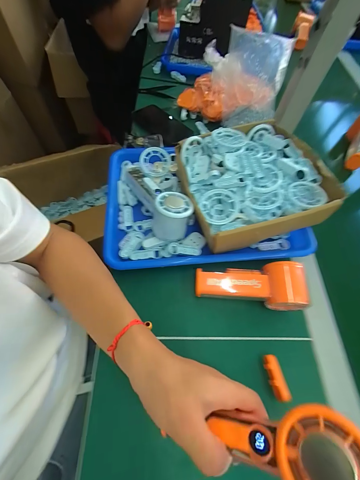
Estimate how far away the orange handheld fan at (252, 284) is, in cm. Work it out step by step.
Endpoints: (194, 285), (307, 285)
Actual span ≈ 16.4 cm
Span in the image = 307 − 194 = 113 px
Focal length ≈ 220 px
Depth = focal length × actual span ÷ span in the image = 220 × 16.4 ÷ 113 = 31.9 cm
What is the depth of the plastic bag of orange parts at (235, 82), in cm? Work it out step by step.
Endpoints: (254, 32), (226, 127)
Actual span ≈ 21.4 cm
Span in the image = √((254 − 226)² + (127 − 32)²) = 99 px
Depth = focal length × actual span ÷ span in the image = 220 × 21.4 ÷ 99 = 47.6 cm
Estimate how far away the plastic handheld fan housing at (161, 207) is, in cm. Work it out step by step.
Endpoints: (138, 166), (177, 240)
Actual span ≈ 13.9 cm
Span in the image = √((177 − 138)² + (240 − 166)²) = 84 px
Depth = focal length × actual span ÷ span in the image = 220 × 13.9 ÷ 84 = 36.4 cm
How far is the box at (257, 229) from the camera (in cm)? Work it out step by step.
Endpoints: (198, 224), (337, 179)
Actual span ≈ 24.4 cm
Span in the image = √((337 − 198)² + (224 − 179)²) = 146 px
Depth = focal length × actual span ÷ span in the image = 220 × 24.4 ÷ 146 = 36.8 cm
